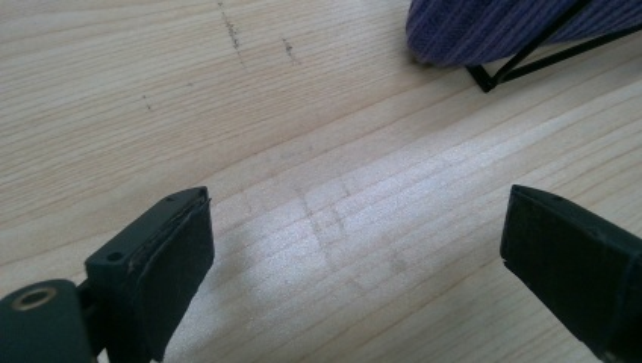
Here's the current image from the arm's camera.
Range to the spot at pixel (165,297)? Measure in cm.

~6.9 centimeters.

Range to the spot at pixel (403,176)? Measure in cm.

~12.8 centimeters.

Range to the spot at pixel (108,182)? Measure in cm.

~12.4 centimeters.

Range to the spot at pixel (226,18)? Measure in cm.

~15.3 centimeters.

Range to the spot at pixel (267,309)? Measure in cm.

~11.0 centimeters.

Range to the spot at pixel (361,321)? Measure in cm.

~10.9 centimeters.

